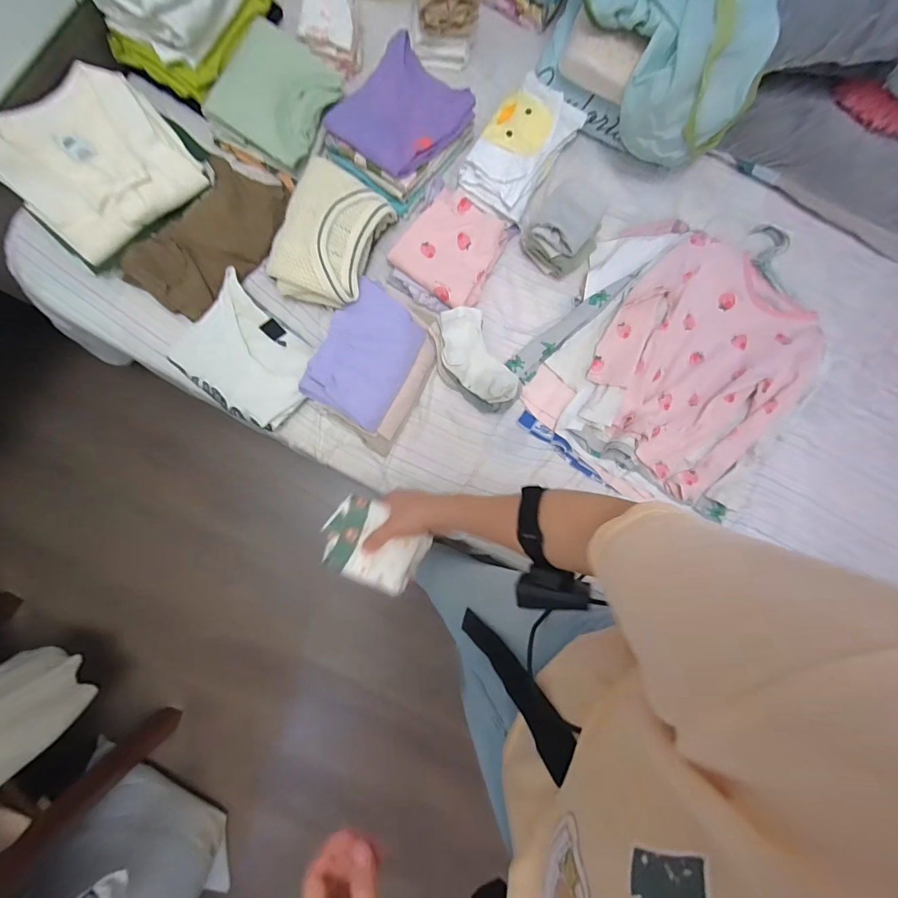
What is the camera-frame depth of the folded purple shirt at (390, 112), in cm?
72.0
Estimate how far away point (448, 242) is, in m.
0.73
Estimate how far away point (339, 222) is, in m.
0.68
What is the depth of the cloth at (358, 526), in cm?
53.5
